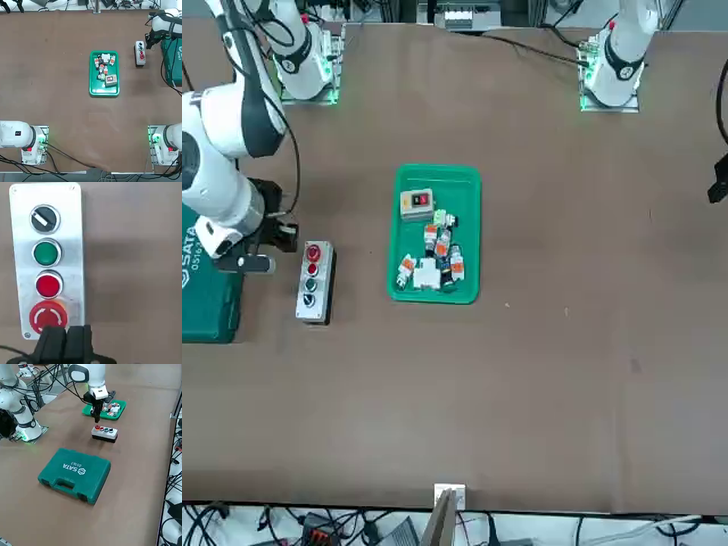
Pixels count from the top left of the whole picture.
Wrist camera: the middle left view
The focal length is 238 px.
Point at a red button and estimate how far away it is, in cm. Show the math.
Location: (46, 316)
Edges: (29, 320), (65, 310)
Apparent size = √((65 − 29)² + (320 − 310)²) = 37 px
Real size ≈ 3.7 cm
Depth = focal length × real size ÷ apparent size = 238 × 3.7 ÷ 37 = 23.8 cm
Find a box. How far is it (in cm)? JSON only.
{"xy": [68, 258], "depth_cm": 24.4}
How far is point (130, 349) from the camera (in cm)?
34.1
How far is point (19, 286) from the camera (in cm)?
25.2
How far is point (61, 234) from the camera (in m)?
0.238
